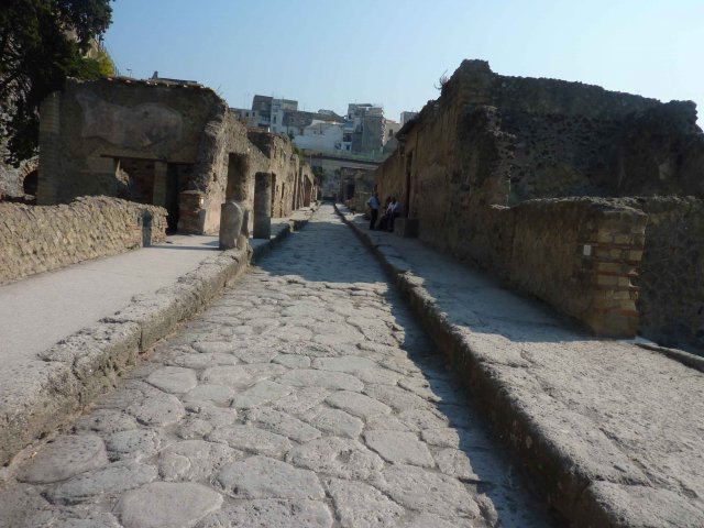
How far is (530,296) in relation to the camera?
5.47 metres

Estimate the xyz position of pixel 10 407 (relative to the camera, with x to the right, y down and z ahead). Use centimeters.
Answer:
(-129, 54, 202)

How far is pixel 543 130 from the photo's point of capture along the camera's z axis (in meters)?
11.4

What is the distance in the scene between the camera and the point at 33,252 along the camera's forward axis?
479cm

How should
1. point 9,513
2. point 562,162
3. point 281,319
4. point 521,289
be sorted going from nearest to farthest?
point 9,513, point 281,319, point 521,289, point 562,162

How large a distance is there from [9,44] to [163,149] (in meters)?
6.88

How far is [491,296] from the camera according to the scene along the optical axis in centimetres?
555

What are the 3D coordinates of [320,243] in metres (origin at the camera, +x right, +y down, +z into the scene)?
(-0.73, -0.47, 12.41)

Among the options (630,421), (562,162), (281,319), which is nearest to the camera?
(630,421)

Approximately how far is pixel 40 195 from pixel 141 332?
10249 mm

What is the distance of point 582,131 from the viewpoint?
1150 centimetres

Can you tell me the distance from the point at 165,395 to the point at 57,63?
44.4ft

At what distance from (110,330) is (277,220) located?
583 inches

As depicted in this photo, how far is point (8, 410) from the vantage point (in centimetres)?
200

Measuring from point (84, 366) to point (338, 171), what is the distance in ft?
192

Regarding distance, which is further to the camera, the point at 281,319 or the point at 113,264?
the point at 113,264

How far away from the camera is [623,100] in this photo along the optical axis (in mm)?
11633

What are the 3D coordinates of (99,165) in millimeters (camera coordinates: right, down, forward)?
(-5586, -2178, 11789)

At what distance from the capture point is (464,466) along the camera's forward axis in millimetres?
2344

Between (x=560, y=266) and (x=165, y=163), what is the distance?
31.1 ft

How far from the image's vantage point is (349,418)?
8.95 feet

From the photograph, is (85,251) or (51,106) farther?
(51,106)

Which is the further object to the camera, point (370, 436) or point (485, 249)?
point (485, 249)
